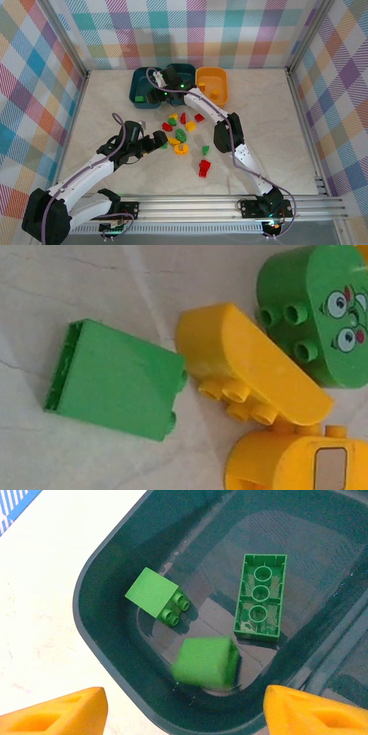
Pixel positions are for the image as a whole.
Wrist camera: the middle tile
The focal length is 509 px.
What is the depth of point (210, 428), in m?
0.21
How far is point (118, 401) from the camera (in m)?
0.17
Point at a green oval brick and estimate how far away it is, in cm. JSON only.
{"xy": [319, 313], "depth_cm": 19.9}
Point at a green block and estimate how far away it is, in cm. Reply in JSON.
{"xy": [114, 380], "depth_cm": 16.4}
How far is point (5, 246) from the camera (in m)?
0.16
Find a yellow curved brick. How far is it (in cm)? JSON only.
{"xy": [248, 362], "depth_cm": 17.8}
